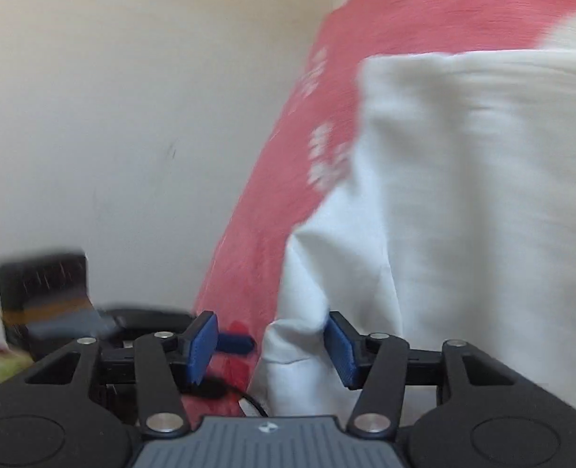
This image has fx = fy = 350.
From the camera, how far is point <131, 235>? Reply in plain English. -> The distance from the camera to point <131, 235> is 1.067 m.
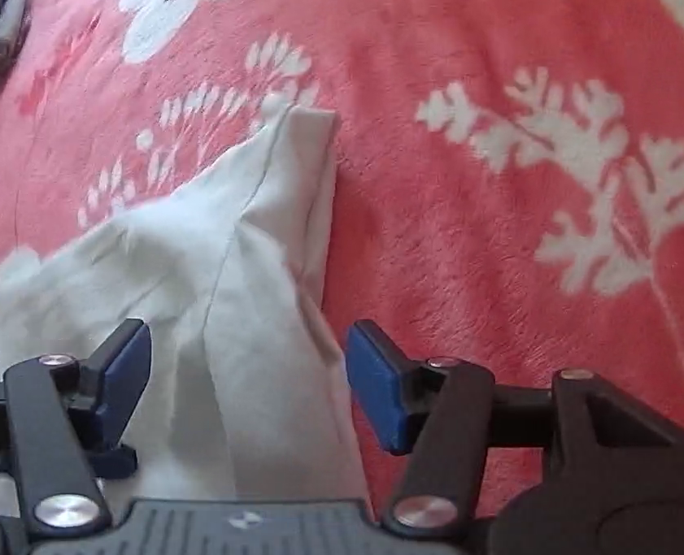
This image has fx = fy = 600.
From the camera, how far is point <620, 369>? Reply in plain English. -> The distance from the camera to point <620, 369> is 0.184 m.
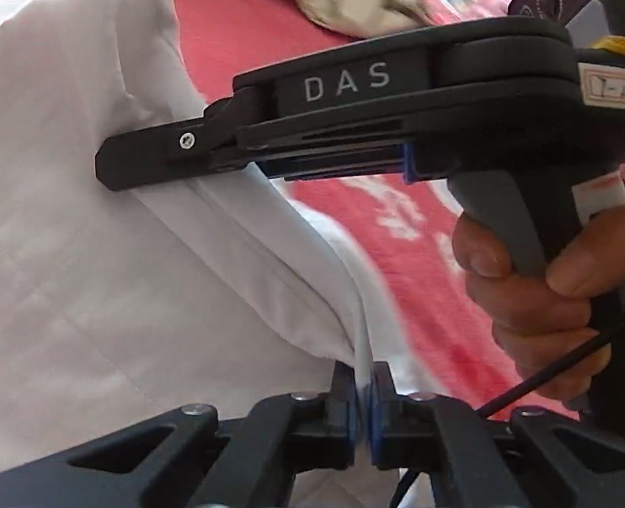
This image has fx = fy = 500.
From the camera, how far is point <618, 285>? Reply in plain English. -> The distance from the camera to point <618, 285> is 0.122 m.
